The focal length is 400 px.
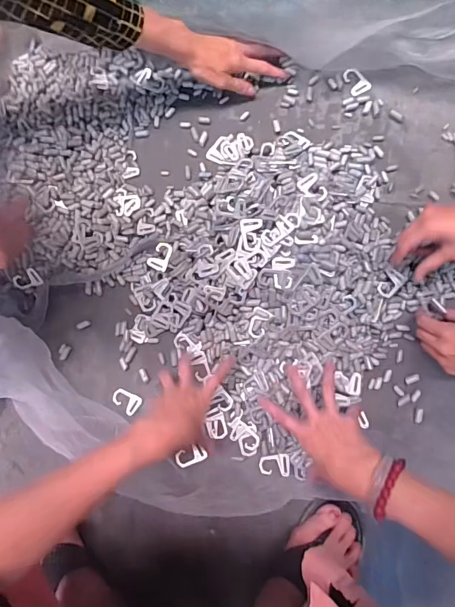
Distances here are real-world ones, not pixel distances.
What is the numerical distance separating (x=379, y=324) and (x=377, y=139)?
27.1cm

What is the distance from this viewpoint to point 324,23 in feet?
1.752

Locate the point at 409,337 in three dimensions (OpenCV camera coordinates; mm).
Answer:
(257, 48, 568)

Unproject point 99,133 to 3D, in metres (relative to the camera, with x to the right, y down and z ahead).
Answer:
(-0.198, -0.262, 0.621)

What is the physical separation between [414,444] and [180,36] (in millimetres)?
633

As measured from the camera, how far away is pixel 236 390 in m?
0.580

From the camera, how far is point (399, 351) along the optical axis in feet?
1.868

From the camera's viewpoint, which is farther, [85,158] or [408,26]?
[85,158]

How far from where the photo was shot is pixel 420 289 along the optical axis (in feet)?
1.872

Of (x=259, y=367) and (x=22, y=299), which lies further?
(x=22, y=299)

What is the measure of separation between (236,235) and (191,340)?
6.70 inches

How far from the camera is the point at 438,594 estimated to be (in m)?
0.535

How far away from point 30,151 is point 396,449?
0.671 meters

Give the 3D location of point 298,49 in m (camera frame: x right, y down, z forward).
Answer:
(0.101, -0.364, 0.578)

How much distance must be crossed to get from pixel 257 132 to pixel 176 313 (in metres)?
0.300

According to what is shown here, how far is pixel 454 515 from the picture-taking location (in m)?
0.362

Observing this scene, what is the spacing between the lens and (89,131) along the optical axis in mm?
618

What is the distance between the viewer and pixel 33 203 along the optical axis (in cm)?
58.8

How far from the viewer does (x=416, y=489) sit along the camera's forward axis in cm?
38.7

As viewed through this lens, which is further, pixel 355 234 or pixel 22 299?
pixel 22 299

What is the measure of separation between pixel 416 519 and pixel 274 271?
31.1 centimetres
